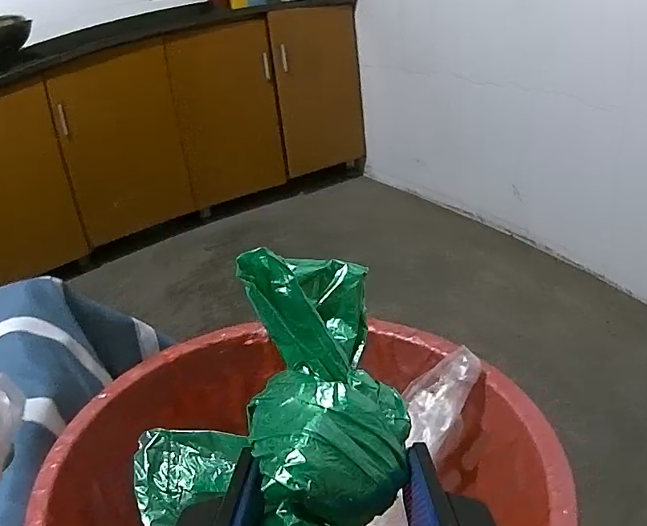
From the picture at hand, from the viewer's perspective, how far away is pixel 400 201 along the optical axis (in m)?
1.802

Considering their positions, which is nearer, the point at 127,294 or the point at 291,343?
the point at 291,343

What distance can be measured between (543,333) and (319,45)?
4.310 feet

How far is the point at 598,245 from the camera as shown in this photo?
1.197 m

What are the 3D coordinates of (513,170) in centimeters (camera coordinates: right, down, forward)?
(56.1, -28.9, 139.4)

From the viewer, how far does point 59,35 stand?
169.9cm

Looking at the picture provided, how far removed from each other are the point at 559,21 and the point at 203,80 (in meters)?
1.129

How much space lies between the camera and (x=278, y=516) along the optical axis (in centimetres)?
9.4

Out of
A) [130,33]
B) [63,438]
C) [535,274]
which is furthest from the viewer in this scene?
[130,33]

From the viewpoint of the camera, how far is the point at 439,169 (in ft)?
5.517

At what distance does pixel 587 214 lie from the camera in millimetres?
1203

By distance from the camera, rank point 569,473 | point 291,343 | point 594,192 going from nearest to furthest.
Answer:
1. point 291,343
2. point 569,473
3. point 594,192

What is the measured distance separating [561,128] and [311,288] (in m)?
1.297

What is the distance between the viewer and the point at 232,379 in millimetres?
334

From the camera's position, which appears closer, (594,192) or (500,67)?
(594,192)

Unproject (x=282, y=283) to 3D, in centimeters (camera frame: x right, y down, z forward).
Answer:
(-1.0, 0.5, 11.7)

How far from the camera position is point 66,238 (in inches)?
60.25

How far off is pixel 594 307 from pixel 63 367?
116.3 centimetres

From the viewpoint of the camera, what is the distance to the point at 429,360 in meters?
0.296

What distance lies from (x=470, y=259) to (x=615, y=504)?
2.790 ft

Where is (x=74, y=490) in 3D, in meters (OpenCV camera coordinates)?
(-0.140, 0.120, 0.228)

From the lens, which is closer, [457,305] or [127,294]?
[457,305]

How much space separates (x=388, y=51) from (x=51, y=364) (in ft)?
5.426
